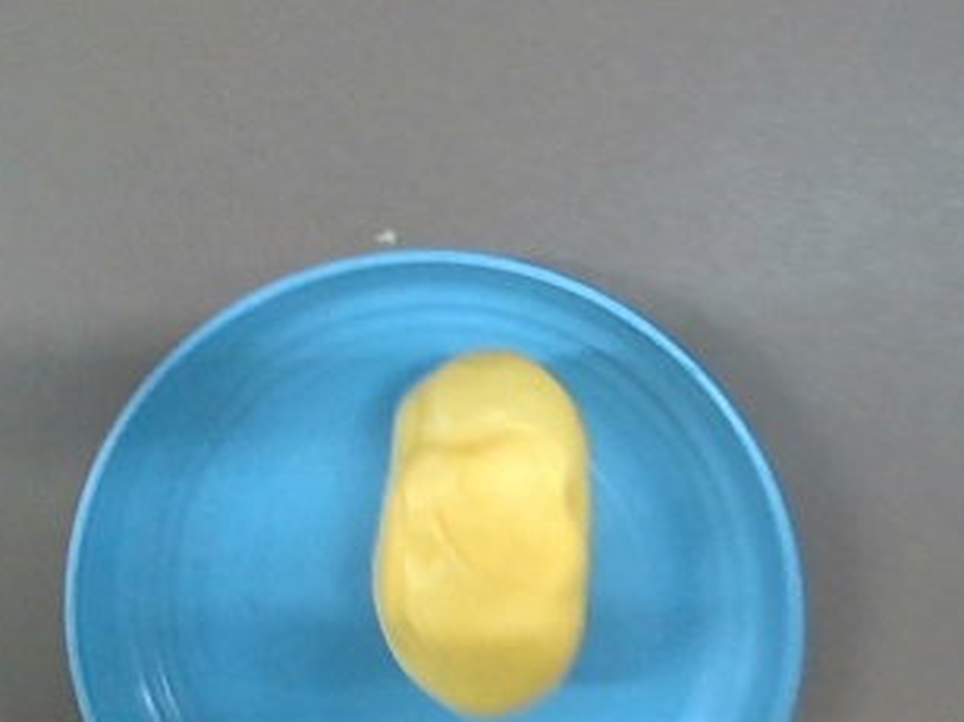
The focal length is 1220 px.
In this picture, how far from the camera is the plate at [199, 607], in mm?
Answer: Around 340 mm.
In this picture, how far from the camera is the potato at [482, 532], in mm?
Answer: Around 300 mm.
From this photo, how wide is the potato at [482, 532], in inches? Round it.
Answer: 2 in, roughly.
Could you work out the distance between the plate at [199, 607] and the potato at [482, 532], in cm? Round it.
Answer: I get 10 cm.
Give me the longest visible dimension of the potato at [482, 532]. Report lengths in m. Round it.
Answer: It's 0.09 m long.
